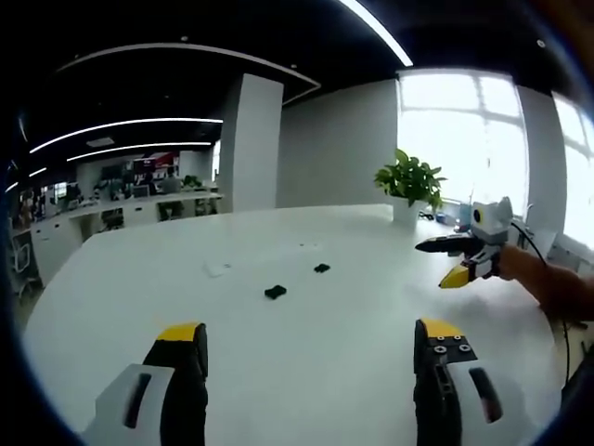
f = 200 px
* **sensor-to-white desk at [306, 353] distance:** 177mm
* **depth at the surface at [386, 319]:** 230mm
* **depth of the surface at [230, 334]:** 193mm
* **which nearer the surface at [280, 166] or the surface at [390, 310]:** the surface at [390, 310]
* **the surface at [396, 120] depth estimate:** 2020mm
* **farther from lens, the surface at [374, 367] or the surface at [342, 155]:** the surface at [342, 155]
